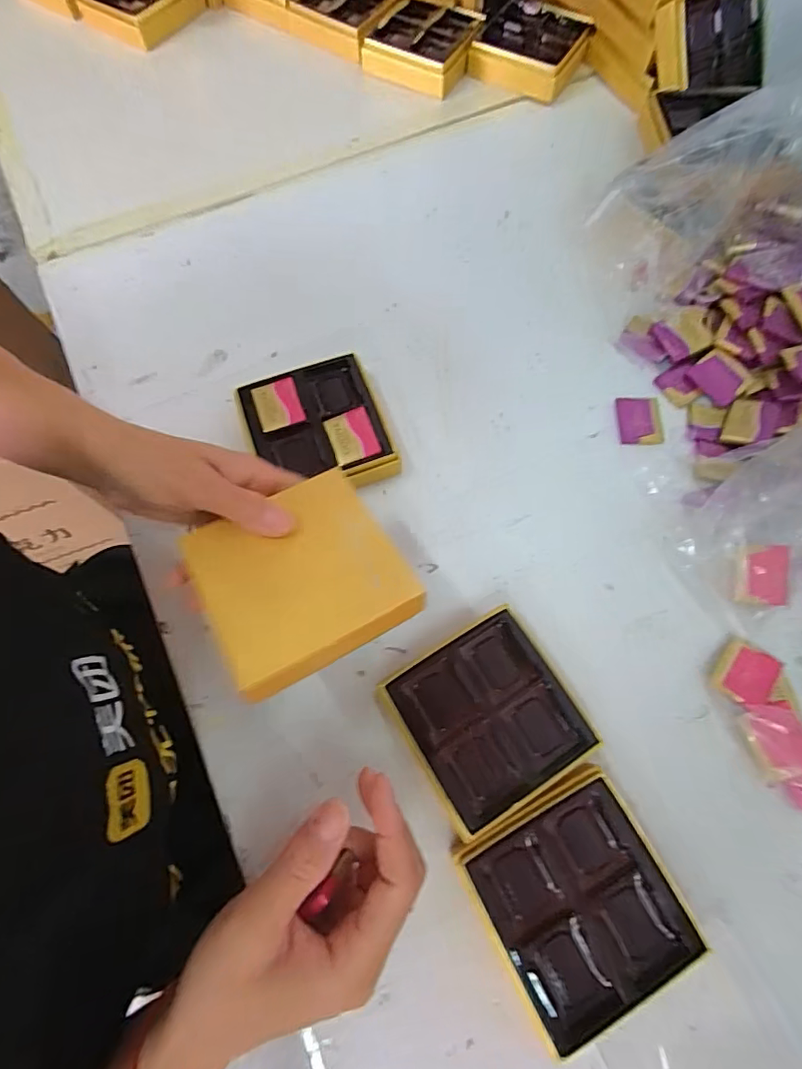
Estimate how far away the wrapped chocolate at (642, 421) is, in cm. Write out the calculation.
Edge pixels: (615, 420), (661, 420)
Physical size ~ 3.5 cm
Size in the image = 661 - 615 = 46 px
Focal length ~ 510 px
Distance = focal length * physical size / size in the image = 510 * 3.5 / 46 = 38.8 cm
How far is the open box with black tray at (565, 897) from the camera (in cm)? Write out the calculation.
Edge pixels: (520, 816), (636, 1009)
Physical size ~ 12.2 cm
Size in the image = sqrt((636 - 520)**2 + (1009 - 816)**2) = 225 px
Distance = focal length * physical size / size in the image = 510 * 12.2 / 225 = 27.7 cm
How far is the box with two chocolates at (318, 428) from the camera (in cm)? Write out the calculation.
Edge pixels: (254, 451), (380, 409)
Physical size ~ 9.8 cm
Size in the image = sqrt((380 - 254)**2 + (451 - 409)**2) = 133 px
Distance = focal length * physical size / size in the image = 510 * 9.8 / 133 = 37.6 cm
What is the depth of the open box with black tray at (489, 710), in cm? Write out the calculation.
Edge pixels: (435, 648), (531, 799)
Physical size ~ 10.9 cm
Size in the image = sqrt((531 - 435)**2 + (799 - 648)**2) = 179 px
Distance = focal length * physical size / size in the image = 510 * 10.9 / 179 = 31.1 cm
